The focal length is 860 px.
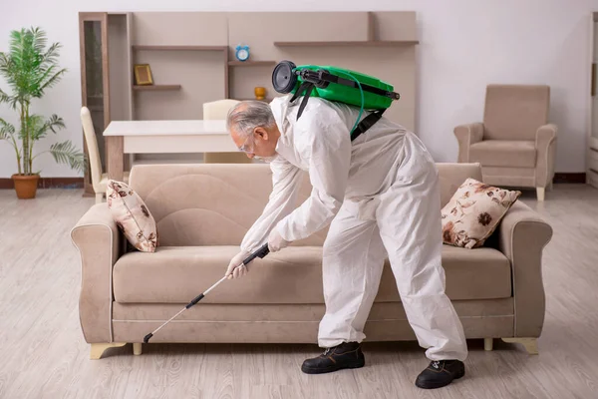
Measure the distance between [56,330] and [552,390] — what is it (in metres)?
2.13

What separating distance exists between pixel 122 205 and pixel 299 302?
0.83 metres

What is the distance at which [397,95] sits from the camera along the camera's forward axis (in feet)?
10.2

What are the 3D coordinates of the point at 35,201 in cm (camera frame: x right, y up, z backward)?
(-220, -2, -715)

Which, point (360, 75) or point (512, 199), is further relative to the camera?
point (512, 199)

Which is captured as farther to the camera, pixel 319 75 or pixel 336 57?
pixel 336 57

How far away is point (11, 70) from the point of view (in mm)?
7145

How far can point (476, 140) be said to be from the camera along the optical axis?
24.6ft

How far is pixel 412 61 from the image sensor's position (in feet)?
25.7

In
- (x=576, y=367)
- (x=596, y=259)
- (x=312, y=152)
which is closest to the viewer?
(x=312, y=152)

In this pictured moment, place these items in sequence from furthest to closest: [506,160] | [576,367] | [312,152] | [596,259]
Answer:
[506,160] > [596,259] > [576,367] > [312,152]

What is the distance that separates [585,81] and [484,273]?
5215 mm

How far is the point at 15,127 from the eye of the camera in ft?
25.4

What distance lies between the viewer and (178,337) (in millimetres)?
3398

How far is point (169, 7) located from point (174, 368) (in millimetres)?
5074

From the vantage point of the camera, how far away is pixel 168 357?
11.4 feet

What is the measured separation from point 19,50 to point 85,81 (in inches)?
23.4

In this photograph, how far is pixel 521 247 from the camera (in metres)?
3.39

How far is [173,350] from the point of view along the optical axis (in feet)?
11.6

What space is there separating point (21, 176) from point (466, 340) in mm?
4855

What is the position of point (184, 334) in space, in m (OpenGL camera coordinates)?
(-0.45, -0.53, -3.39)

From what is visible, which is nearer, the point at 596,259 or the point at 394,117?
the point at 596,259

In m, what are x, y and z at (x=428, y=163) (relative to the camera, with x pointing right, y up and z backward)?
(0.47, 0.13, -3.12)
